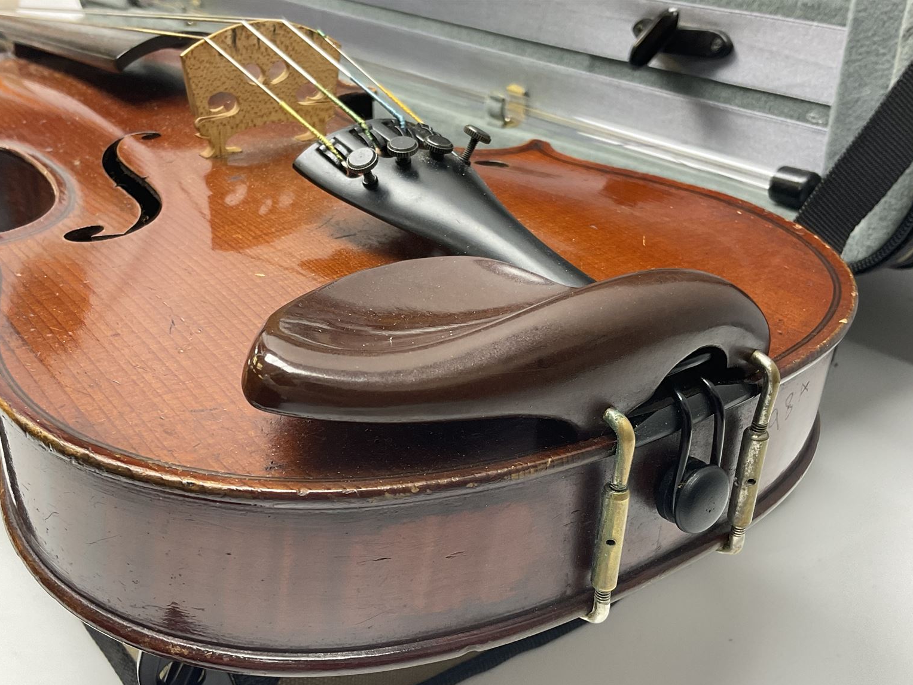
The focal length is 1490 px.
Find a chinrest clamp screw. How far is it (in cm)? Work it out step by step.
Pixel: (611, 519)
Opposite edges: (598, 620), (624, 416)
Size in pixels = sqrt((624 - 598)^2 + (620 - 416)^2) = 206 px
Physical size: about 4.1 cm
Depth = focal length * physical size / size in pixels = 1490 * 4.1 / 206 = 29.7 cm
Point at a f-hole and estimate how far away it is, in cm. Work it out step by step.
Pixel: (126, 186)
Opposite edges: (103, 240), (149, 131)
Size in pixels = sqrt((149 - 103)^2 + (240 - 131)^2) = 118 px
Physical size: about 3.2 cm
Depth = focal length * physical size / size in pixels = 1490 * 3.2 / 118 = 40.4 cm
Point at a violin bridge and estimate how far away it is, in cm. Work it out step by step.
Pixel: (258, 80)
Opposite edges: (188, 99), (338, 58)
Size in pixels = sqrt((338 - 188)^2 + (99 - 58)^2) = 156 px
Physical size: about 4.5 cm
Depth = focal length * physical size / size in pixels = 1490 * 4.5 / 156 = 43.0 cm
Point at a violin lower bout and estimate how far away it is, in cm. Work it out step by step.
Pixel: (355, 554)
Opposite edges: (39, 580), (794, 483)
Size in pixels = sqrt((794 - 39)^2 + (580 - 483)^2) = 761 px
Physical size: about 15.2 cm
Depth = focal length * physical size / size in pixels = 1490 * 15.2 / 761 = 29.8 cm
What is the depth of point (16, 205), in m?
0.440
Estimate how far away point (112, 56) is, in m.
0.490
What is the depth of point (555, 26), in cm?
53.4
